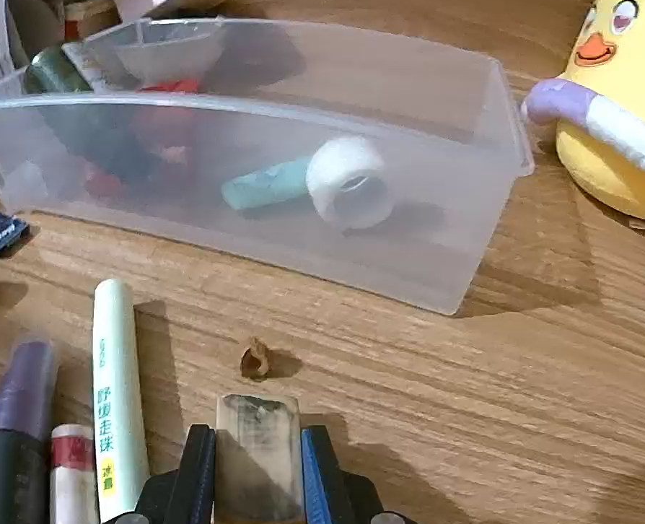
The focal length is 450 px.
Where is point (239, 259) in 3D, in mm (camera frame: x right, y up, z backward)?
(-37, 1, -197)

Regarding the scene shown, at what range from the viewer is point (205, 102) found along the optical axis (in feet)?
0.477

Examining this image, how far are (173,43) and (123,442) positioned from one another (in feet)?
0.939

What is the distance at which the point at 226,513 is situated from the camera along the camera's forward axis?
0.321 feet

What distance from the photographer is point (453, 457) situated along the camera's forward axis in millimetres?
132

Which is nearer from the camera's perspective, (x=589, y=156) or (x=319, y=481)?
(x=319, y=481)

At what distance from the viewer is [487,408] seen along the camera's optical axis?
14.7 centimetres

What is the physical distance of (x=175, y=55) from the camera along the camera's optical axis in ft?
0.976

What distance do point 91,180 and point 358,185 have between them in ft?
0.414

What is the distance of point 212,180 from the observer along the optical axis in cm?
17.1

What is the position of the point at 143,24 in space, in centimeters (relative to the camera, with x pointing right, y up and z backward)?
(-12.5, 18.5, -28.4)

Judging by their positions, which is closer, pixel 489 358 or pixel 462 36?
pixel 489 358

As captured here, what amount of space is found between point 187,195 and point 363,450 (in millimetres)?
123

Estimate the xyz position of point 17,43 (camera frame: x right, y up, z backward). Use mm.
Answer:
(-236, 194, -273)

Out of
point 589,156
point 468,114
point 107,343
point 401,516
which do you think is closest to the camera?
point 401,516

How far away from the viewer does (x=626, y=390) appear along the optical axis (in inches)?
6.16

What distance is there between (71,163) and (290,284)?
12.0 centimetres

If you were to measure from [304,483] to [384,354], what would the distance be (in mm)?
68

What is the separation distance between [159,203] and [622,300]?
238 millimetres

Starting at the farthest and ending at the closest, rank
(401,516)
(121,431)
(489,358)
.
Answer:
(489,358)
(121,431)
(401,516)

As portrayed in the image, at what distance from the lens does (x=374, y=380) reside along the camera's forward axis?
0.153 meters

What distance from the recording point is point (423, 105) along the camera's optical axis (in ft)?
0.907
